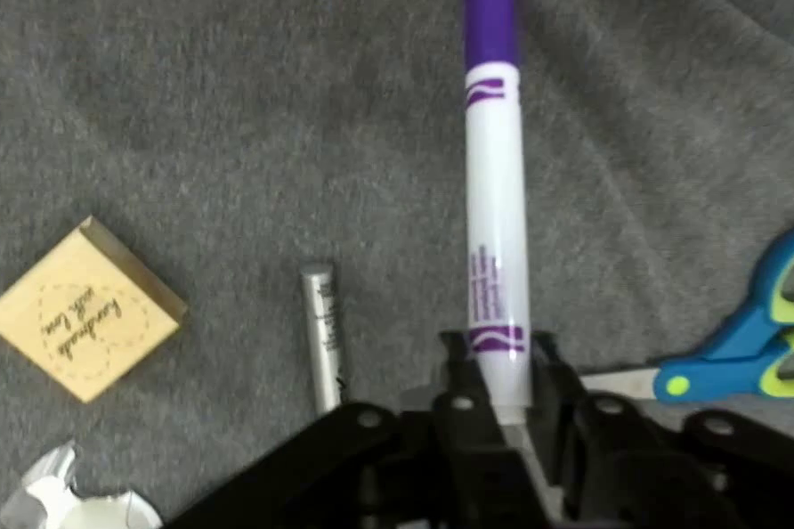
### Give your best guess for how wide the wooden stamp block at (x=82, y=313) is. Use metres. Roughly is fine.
0.06 metres

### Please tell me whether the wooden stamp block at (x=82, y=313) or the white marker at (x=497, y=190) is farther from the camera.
the wooden stamp block

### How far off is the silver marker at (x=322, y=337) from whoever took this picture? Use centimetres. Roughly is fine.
27 centimetres

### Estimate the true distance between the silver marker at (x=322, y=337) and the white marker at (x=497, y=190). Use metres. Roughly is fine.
0.13 metres

